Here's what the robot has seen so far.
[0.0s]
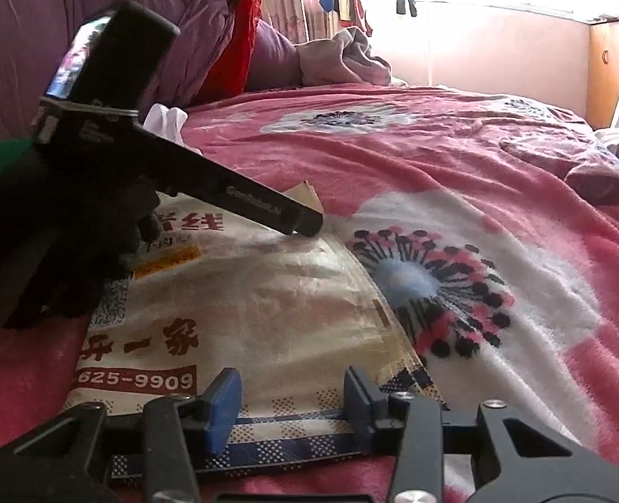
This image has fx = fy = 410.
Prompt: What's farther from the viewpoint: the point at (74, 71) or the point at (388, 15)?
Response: point at (388, 15)

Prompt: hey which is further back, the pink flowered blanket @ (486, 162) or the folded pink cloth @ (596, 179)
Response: pink flowered blanket

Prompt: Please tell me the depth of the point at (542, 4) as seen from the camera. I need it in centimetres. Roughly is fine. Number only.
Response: 250

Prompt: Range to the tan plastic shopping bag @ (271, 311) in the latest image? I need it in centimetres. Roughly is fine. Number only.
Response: 20

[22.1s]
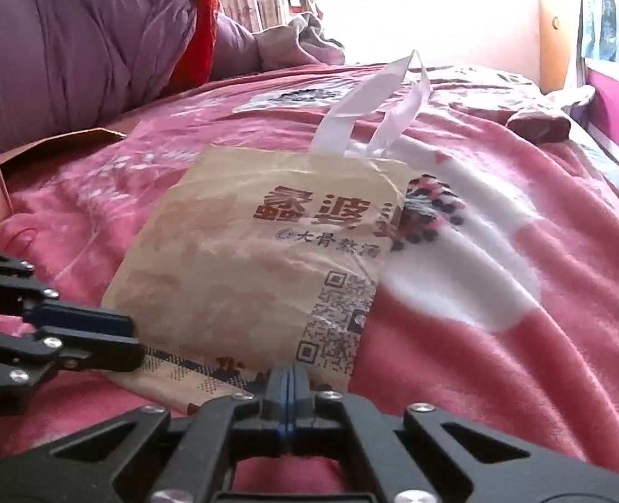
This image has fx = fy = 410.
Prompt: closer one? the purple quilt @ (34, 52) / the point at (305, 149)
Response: point at (305, 149)

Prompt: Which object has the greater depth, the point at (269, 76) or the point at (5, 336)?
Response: point at (269, 76)

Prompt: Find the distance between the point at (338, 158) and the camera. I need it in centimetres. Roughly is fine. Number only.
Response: 28

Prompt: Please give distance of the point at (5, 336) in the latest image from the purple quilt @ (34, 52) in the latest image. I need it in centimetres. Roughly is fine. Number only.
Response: 70

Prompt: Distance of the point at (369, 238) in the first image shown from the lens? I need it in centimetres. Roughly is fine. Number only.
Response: 26

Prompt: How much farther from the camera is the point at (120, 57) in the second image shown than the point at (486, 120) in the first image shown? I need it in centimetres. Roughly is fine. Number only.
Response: 15

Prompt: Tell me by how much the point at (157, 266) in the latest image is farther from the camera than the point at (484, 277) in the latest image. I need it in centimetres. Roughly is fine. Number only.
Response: 4

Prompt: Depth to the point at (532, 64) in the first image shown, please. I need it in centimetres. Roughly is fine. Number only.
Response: 275

